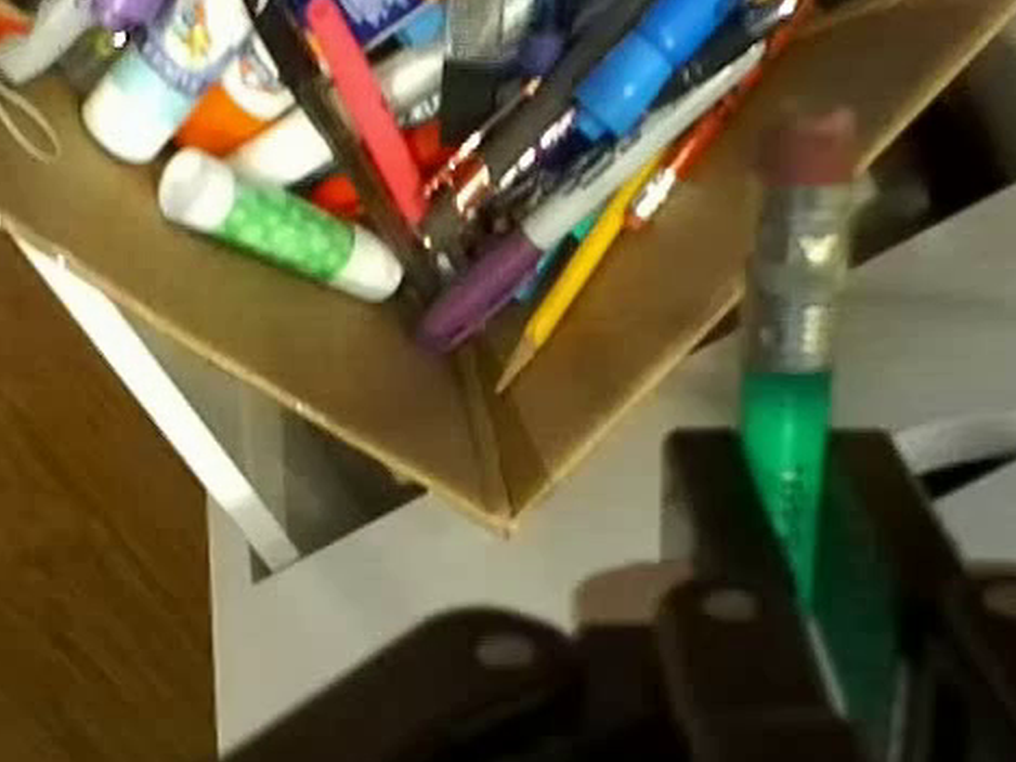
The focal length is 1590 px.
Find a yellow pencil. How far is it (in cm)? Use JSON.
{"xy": [616, 211], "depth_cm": 45.9}
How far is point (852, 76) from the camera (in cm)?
42.0
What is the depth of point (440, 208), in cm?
43.5
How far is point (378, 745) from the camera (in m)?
0.107
